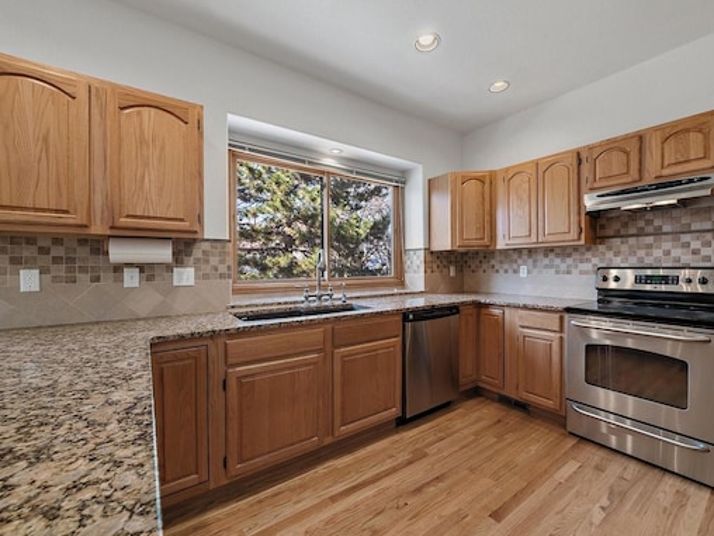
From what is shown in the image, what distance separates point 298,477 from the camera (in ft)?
6.60

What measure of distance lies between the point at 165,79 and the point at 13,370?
1818mm

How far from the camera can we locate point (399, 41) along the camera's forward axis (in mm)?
2312

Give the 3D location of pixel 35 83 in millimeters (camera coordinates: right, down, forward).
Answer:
(-1420, -818, 1688)

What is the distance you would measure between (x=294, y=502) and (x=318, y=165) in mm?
2479

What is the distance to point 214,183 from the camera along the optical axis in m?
2.38

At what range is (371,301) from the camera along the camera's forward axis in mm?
2955

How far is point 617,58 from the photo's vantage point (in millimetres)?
2427

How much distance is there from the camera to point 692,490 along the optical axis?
1707mm

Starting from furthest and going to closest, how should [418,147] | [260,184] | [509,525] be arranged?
[418,147], [260,184], [509,525]

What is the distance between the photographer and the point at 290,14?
2.11 metres

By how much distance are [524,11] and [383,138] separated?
144 cm

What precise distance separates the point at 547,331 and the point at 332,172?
2.25m

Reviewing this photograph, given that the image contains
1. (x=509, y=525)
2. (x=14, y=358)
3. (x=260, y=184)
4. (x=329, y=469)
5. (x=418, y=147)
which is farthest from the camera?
(x=418, y=147)

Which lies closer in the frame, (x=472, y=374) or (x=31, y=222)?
(x=31, y=222)

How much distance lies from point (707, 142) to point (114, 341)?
3.33 m

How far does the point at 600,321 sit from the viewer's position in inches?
85.5

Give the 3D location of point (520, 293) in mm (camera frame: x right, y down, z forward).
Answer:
(1607, 249, 3304)

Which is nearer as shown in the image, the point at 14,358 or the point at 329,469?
the point at 14,358

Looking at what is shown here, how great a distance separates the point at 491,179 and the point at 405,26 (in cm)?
161

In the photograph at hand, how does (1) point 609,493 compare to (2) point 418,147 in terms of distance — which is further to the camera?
(2) point 418,147

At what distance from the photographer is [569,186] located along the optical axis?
2.63m

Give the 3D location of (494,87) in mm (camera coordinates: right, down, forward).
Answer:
(1153, -1499, 2869)
